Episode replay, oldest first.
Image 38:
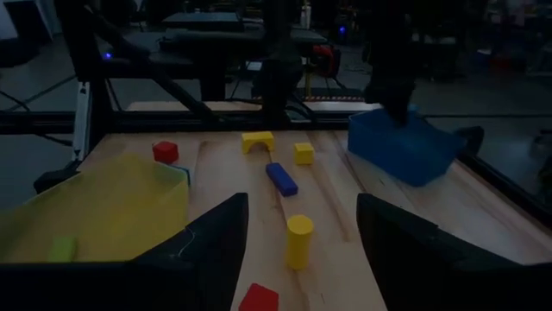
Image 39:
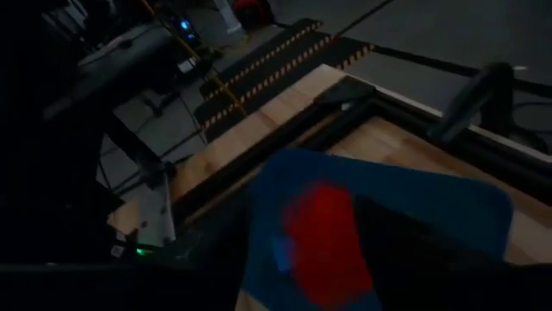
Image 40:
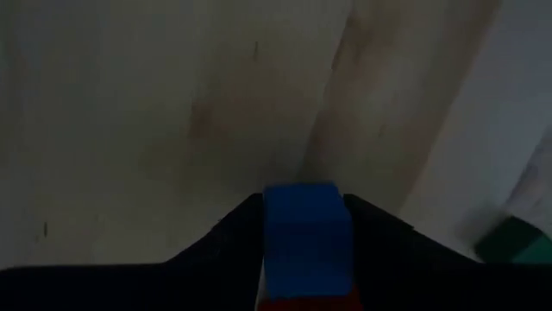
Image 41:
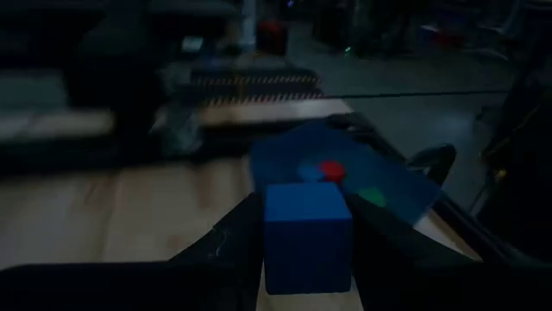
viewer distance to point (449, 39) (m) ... 4.70
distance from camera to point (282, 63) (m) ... 3.52
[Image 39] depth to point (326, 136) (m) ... 0.33
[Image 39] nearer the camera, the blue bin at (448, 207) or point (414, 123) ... blue bin at (448, 207)
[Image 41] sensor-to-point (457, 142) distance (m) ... 2.23
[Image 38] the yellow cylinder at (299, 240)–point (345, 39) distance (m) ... 5.61
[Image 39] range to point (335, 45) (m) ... 2.38
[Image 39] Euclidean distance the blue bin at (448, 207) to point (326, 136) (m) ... 0.17
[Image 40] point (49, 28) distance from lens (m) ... 0.09
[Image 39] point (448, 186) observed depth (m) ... 0.18
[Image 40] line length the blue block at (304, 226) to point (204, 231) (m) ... 0.05
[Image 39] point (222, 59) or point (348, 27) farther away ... point (222, 59)
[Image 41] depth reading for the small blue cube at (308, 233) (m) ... 0.08
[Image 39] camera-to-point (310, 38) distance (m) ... 2.70
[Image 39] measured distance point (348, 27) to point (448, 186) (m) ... 2.68
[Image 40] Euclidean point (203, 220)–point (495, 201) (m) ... 0.12
